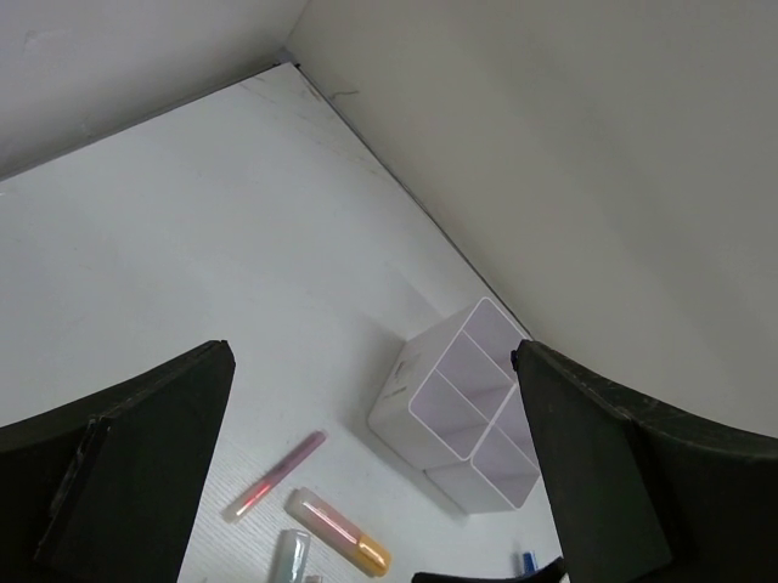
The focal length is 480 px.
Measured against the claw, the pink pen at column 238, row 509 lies left.
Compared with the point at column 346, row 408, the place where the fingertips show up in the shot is higher.
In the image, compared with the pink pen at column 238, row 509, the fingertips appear higher.
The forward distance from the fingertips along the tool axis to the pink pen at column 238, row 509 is 30mm.
